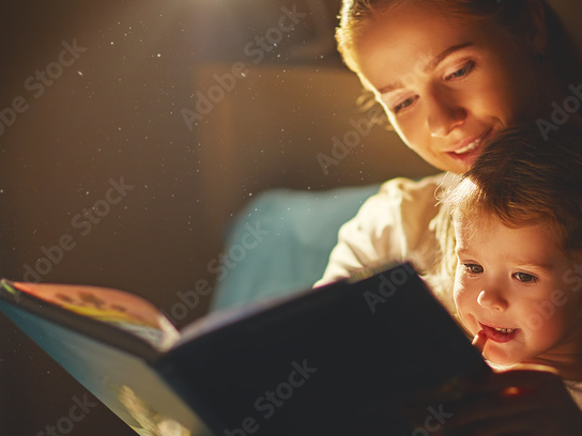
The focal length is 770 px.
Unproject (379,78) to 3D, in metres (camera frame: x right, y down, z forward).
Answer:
(0.13, -0.20, 1.12)

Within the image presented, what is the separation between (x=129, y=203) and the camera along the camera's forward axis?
1182mm

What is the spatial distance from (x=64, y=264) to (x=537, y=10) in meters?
0.80

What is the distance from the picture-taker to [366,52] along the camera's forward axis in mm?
1122

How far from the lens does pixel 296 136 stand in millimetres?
1175

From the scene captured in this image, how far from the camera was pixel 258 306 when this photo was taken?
611 mm

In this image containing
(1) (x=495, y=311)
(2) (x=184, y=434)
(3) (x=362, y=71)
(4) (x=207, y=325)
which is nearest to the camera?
(4) (x=207, y=325)

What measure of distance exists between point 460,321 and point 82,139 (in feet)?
2.04

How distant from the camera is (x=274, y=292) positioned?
1.19 meters

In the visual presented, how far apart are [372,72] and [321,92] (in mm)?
86

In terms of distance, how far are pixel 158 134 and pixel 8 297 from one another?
50 centimetres

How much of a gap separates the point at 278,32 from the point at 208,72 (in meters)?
0.12

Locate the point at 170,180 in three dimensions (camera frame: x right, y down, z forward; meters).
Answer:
(-0.18, -0.06, 1.18)

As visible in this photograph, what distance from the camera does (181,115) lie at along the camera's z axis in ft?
3.85

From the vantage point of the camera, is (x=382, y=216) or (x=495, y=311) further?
(x=382, y=216)

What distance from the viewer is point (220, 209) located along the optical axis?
1184 millimetres

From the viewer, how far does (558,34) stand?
111 cm

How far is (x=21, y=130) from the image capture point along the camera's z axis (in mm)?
1187

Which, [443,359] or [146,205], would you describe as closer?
[443,359]

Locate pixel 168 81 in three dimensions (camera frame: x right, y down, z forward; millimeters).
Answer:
(-184, -205, 1174)

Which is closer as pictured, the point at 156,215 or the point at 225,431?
the point at 225,431

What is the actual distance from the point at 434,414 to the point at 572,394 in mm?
339

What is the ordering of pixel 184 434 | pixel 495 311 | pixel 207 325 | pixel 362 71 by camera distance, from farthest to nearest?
1. pixel 362 71
2. pixel 495 311
3. pixel 184 434
4. pixel 207 325
